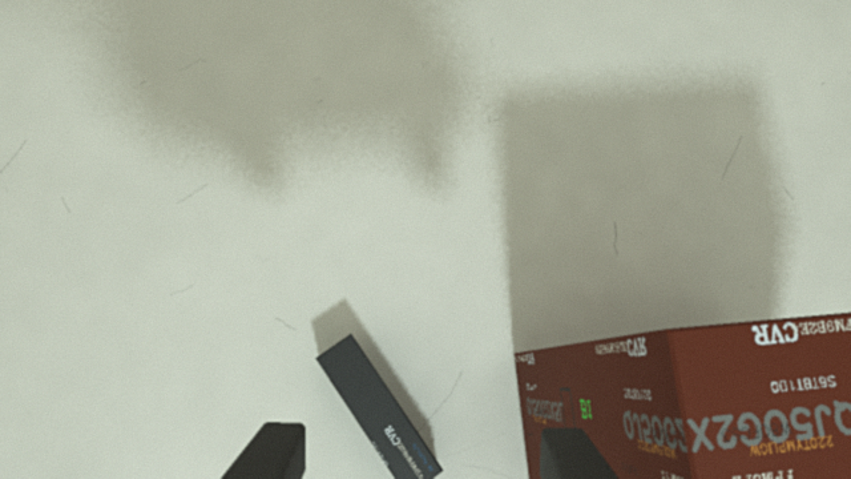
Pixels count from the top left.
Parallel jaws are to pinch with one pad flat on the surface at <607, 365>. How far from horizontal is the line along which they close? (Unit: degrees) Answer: 0
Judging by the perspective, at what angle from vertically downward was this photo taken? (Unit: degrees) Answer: 14
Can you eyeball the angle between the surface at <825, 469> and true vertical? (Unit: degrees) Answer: 90
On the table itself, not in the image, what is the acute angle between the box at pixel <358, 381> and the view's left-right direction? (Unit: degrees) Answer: 55
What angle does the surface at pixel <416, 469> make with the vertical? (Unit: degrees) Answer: 90
